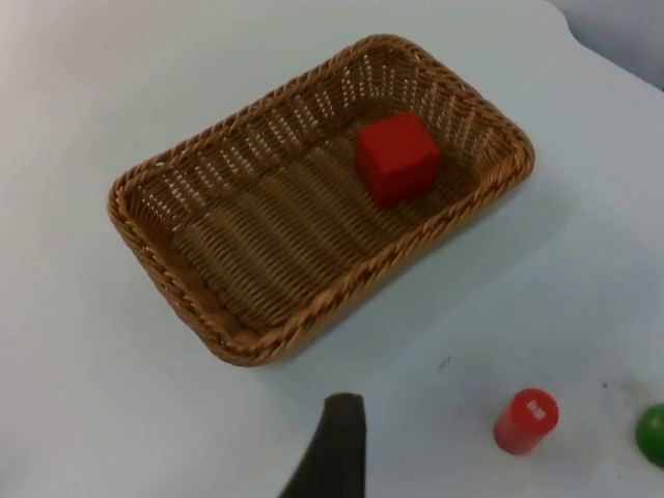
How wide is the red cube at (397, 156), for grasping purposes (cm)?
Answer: Looks like 6.9 centimeters.
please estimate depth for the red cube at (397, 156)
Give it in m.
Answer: Approximately 0.495 meters.
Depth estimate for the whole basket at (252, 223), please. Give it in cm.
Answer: Estimated at 53.3 centimeters.
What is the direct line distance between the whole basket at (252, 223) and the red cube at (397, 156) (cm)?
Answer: 13.4 centimeters
